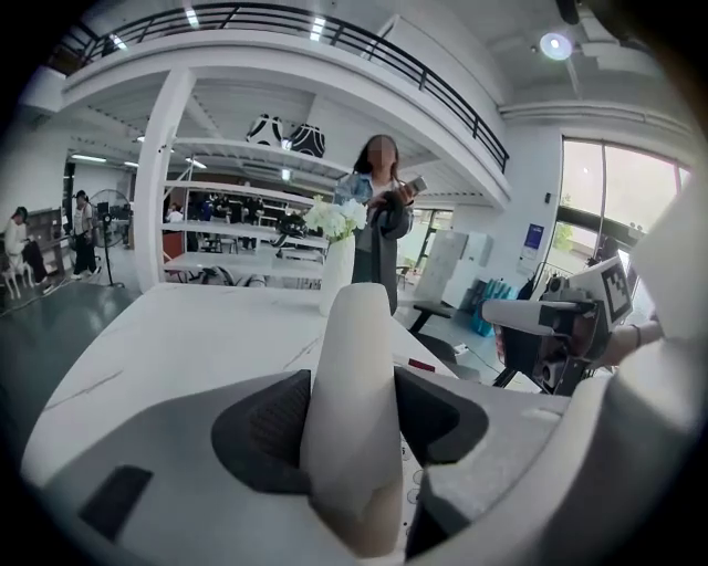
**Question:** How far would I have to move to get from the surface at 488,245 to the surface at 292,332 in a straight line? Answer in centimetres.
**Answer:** around 358.9 cm

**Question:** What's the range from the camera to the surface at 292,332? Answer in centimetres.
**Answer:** around 32.6 cm

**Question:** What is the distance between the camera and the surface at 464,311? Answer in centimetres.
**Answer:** around 297.6 cm

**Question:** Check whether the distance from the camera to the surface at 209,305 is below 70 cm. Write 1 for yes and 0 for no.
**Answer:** 1

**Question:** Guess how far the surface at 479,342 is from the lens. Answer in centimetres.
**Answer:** around 194.0 cm

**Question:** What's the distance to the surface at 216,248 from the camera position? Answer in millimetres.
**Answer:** around 2430 mm

